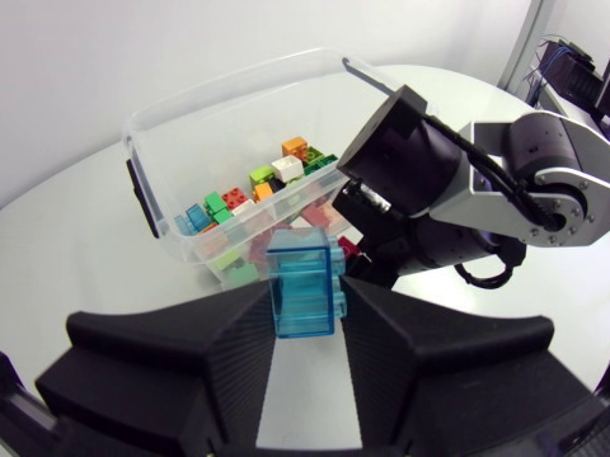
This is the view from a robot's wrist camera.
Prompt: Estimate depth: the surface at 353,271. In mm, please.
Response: 251

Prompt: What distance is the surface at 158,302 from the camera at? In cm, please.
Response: 32

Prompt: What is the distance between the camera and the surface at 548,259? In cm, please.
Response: 36

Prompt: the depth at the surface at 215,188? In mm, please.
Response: 374

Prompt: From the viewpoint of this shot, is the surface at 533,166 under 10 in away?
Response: yes

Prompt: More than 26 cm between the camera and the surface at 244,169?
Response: yes

